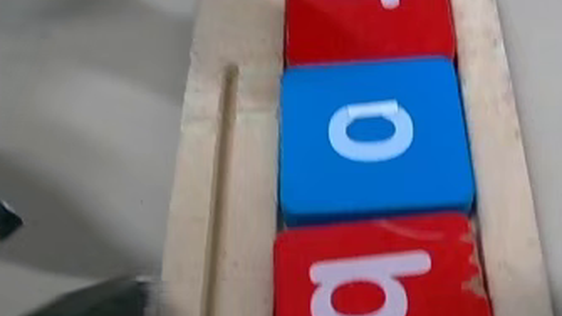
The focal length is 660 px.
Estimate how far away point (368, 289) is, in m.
0.097
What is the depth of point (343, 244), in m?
0.101
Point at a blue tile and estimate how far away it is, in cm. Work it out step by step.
Pixel: (374, 143)
Edges: (281, 147), (465, 132)
Apparent size = √((465 - 281)² + (147 - 132)²) = 185 px
Actual size ≈ 3.1 cm
Depth = focal length × actual size / apparent size = 660 × 3.1 / 185 = 11.1 cm
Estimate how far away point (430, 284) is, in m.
0.096
